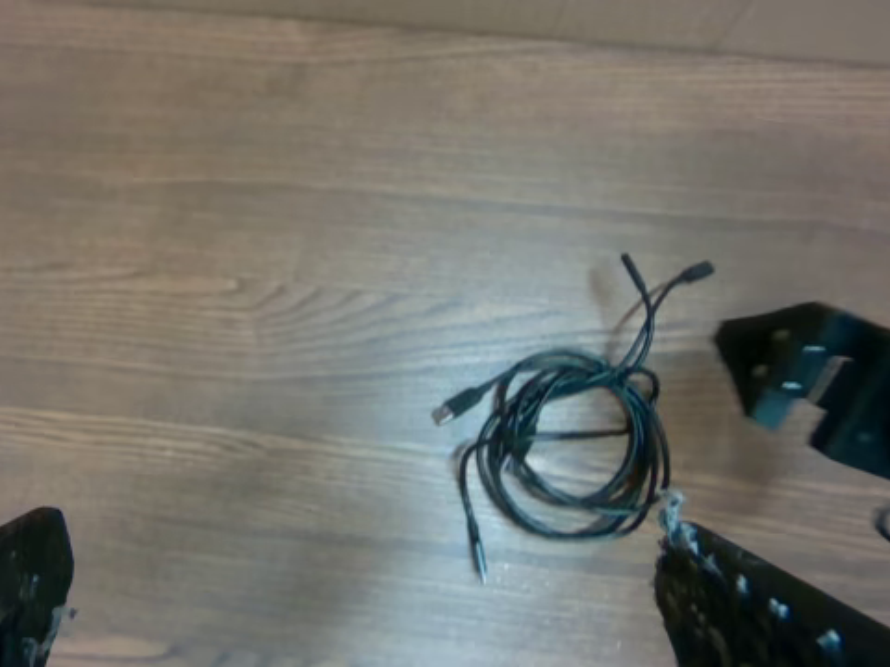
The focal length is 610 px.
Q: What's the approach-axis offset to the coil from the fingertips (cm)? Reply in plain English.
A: Around 31.7 cm to go.
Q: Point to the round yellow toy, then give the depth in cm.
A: I can't find the round yellow toy in this picture.
